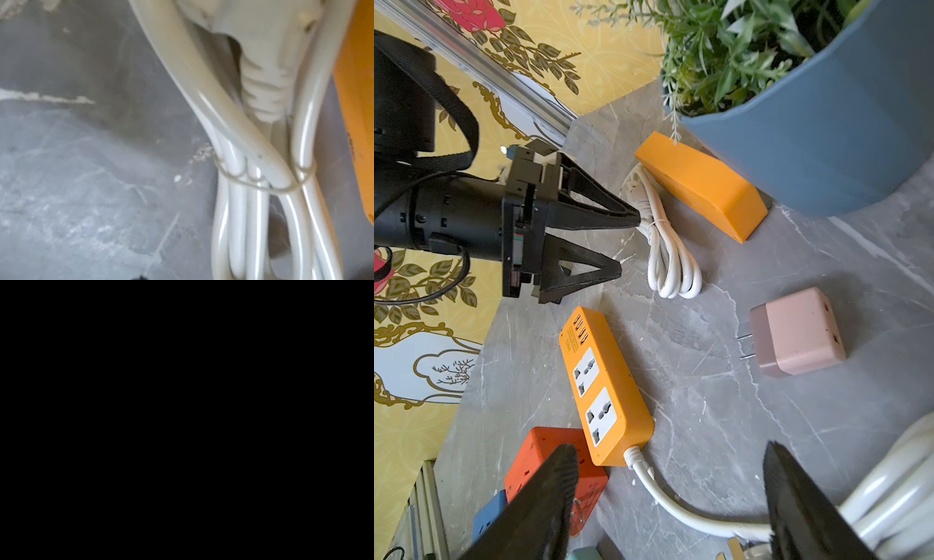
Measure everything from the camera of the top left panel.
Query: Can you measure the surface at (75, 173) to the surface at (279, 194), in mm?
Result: 64 millimetres
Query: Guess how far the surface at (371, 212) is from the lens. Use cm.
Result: 15.7 centimetres
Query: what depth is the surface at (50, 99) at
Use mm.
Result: 102 millimetres
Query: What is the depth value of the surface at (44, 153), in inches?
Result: 4.3 inches
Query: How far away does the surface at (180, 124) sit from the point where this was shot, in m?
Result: 0.117 metres
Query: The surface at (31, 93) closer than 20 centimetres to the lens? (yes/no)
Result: yes
